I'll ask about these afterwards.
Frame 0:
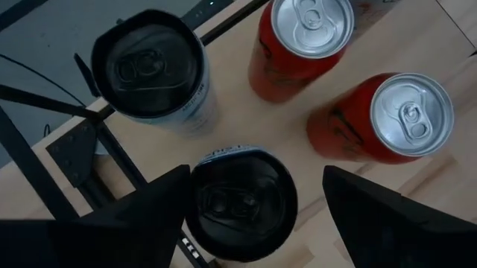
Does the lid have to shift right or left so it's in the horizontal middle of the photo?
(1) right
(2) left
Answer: 2
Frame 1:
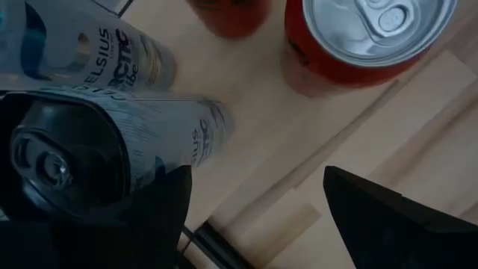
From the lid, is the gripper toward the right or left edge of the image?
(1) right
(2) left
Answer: 2
